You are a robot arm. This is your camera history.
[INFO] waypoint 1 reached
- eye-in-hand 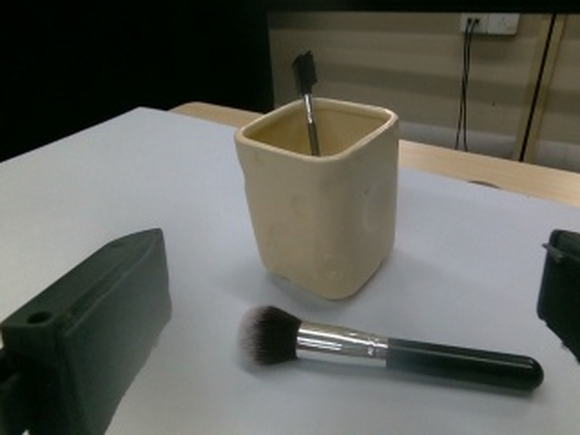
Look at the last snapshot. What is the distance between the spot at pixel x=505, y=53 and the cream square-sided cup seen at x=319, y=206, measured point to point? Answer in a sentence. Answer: The distance from the spot at pixel x=505, y=53 to the cream square-sided cup seen at x=319, y=206 is 130.7cm.
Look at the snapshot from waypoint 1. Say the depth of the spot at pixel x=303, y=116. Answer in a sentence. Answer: The range from the camera to the spot at pixel x=303, y=116 is 28.0cm.
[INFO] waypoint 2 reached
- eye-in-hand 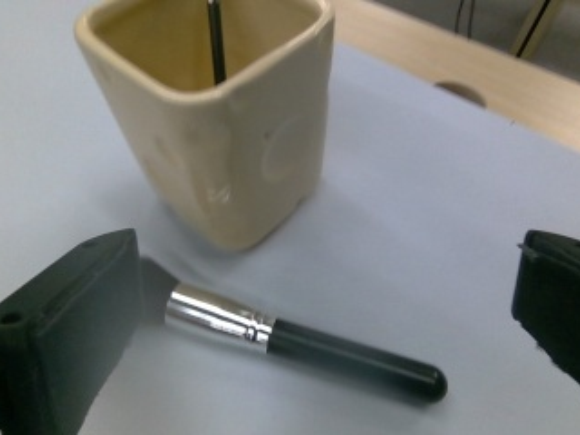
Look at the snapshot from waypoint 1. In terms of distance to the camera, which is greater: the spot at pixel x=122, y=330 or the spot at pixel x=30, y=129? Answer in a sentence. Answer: Between the spot at pixel x=122, y=330 and the spot at pixel x=30, y=129, the object deeper in the scene is the spot at pixel x=30, y=129.
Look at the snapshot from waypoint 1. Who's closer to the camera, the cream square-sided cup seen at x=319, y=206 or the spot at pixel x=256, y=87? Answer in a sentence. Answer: Of the spot at pixel x=256, y=87 and the cream square-sided cup seen at x=319, y=206, the one nearer the lens is the cream square-sided cup seen at x=319, y=206.
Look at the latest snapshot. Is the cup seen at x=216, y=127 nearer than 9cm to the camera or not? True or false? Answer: false
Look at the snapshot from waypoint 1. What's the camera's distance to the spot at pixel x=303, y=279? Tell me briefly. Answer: The spot at pixel x=303, y=279 sits 26.0cm from the camera.
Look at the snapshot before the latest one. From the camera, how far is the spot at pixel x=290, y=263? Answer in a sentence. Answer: The spot at pixel x=290, y=263 has a depth from the camera of 25.9cm.
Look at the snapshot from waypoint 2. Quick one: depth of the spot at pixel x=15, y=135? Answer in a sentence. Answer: Looking through the camera, the spot at pixel x=15, y=135 is about 27.0cm away.
